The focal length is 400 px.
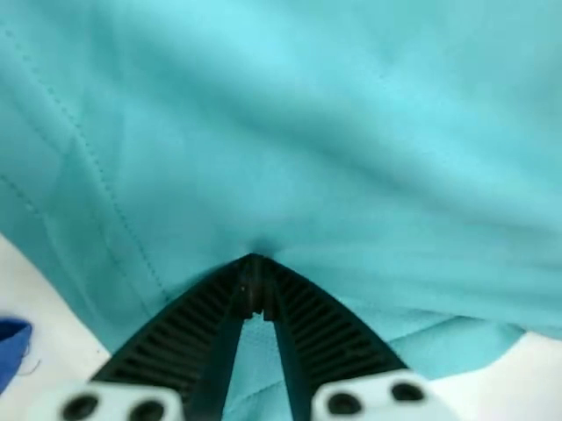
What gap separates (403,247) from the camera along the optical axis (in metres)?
0.123

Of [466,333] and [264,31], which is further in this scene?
[466,333]

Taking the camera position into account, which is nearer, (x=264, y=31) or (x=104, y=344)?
(x=264, y=31)

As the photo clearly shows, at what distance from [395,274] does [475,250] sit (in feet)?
0.085

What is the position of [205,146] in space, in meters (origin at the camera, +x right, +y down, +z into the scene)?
(-0.021, -0.018, 0.110)

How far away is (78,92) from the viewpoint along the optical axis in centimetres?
10.3

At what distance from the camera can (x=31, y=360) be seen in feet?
0.418

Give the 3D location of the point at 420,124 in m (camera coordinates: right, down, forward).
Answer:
(0.039, -0.024, 0.111)

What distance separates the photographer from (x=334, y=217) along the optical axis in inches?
4.68

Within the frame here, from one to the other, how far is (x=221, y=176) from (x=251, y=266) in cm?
2.7

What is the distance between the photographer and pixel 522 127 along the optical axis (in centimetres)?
11.5

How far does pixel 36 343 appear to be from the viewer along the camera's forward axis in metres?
0.125

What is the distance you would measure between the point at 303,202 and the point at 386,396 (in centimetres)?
5.8

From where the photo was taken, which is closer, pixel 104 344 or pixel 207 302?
pixel 207 302

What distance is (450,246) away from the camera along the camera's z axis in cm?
12.4

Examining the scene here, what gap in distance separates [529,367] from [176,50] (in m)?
0.151

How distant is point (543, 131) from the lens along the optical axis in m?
0.115

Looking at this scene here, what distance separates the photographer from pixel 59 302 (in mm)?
120

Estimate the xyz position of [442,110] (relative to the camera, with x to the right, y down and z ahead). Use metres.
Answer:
(0.045, -0.028, 0.112)

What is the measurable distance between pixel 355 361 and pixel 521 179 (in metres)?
0.076

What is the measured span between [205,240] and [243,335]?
3.4 cm
